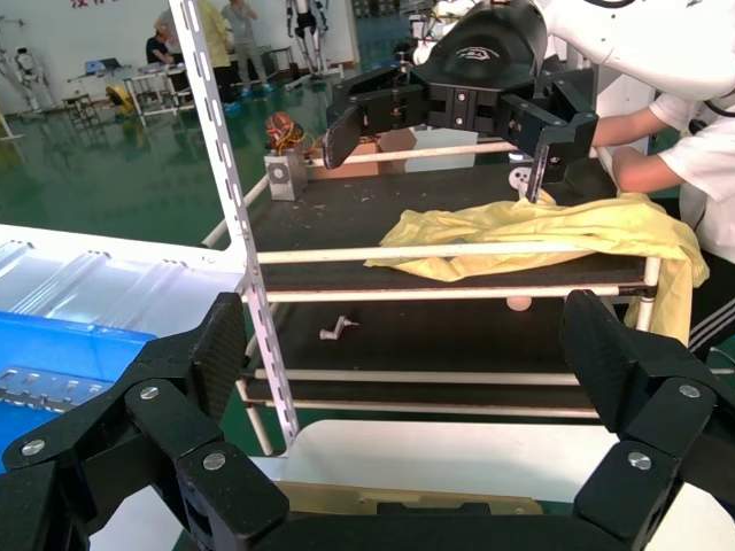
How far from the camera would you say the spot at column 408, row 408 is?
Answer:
~133 cm.
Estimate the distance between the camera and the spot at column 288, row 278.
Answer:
~123 cm.
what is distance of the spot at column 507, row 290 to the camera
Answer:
~107 cm.
